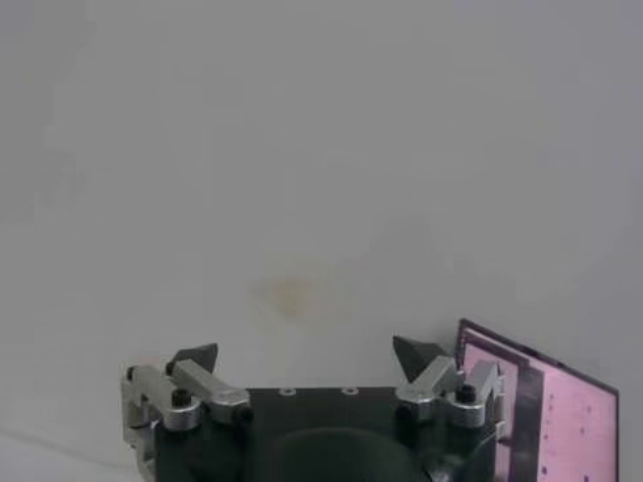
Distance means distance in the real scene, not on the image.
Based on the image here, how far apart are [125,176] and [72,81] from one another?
153mm

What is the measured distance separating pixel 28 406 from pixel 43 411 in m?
0.022

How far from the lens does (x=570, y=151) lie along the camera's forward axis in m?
0.811

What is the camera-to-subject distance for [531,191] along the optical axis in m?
0.786

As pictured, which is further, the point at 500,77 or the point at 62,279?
the point at 500,77

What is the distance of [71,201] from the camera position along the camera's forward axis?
0.581 m

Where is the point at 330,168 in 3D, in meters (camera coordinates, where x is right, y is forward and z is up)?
(0.013, 0.683, 0.114)

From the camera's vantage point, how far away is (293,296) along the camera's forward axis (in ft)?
2.188

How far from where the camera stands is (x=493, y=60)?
76.9cm

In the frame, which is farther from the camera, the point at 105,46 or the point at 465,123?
the point at 465,123

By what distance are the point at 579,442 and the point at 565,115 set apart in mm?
560

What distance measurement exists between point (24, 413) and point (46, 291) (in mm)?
169

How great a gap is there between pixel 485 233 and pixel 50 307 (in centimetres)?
69.0

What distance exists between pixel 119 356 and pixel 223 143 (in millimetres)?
345

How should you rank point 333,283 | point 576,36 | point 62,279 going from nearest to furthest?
point 62,279
point 333,283
point 576,36

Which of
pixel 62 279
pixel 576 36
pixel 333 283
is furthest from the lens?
pixel 576 36

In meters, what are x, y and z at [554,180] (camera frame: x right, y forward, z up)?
(0.414, 0.801, 0.108)

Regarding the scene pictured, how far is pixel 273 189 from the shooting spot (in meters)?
0.658

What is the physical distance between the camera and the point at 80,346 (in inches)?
22.71

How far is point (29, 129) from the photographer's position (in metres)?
0.571

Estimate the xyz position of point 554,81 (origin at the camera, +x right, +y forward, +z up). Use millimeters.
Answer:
(414, 804, 284)

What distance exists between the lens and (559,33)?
81.1 centimetres
